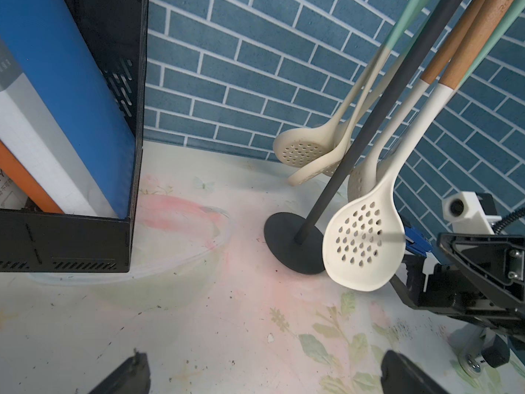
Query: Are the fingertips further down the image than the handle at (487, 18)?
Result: Yes.
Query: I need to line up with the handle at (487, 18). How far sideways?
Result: 204mm right.
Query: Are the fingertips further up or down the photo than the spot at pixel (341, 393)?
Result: Up.
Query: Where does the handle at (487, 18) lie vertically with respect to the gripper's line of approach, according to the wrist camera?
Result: 138mm up.
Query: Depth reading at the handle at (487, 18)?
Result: Roughly 227mm.
